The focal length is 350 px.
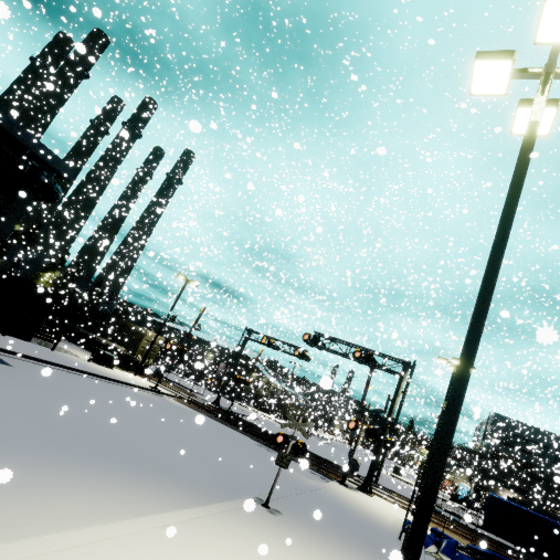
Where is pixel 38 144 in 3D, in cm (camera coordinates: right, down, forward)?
(-1336, -742, 2146)

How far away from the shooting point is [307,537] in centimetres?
924

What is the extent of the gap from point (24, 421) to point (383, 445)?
1864cm

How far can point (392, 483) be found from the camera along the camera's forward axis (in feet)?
113

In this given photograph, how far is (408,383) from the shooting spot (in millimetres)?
22524

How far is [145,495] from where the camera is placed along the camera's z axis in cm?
852

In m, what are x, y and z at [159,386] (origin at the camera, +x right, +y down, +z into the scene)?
(-10.46, 9.53, 31.50)

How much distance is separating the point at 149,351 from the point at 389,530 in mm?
25110

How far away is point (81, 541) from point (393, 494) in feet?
85.1

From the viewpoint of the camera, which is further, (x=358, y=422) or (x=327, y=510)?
(x=358, y=422)

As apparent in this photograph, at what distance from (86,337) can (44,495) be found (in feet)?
111

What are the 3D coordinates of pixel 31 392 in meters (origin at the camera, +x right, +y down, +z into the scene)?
(-9.14, 4.27, 13.62)

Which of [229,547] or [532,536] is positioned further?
[532,536]

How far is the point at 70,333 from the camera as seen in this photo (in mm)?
38600

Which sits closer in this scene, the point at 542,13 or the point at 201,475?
the point at 542,13

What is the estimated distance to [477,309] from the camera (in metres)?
4.54

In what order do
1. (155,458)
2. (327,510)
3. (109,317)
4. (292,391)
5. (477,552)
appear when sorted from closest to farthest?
(155,458) < (327,510) < (477,552) < (109,317) < (292,391)

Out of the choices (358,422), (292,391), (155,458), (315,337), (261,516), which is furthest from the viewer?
(292,391)

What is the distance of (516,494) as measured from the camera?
45614 mm

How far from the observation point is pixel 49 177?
21842 millimetres

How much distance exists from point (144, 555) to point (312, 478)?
1648cm

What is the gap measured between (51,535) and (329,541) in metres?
7.55

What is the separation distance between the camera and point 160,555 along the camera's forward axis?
5.73 meters
